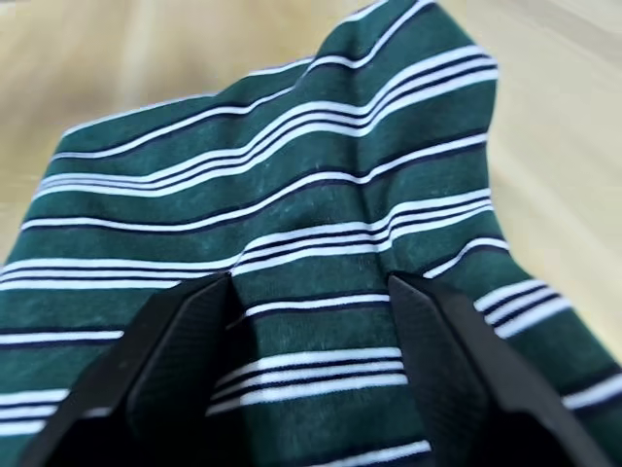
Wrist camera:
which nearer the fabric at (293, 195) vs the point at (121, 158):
fabric at (293, 195)
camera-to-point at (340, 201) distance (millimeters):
101
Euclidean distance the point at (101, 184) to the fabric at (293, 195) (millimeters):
79
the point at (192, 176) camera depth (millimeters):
121
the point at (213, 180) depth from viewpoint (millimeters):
119
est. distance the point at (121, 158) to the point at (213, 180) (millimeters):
44
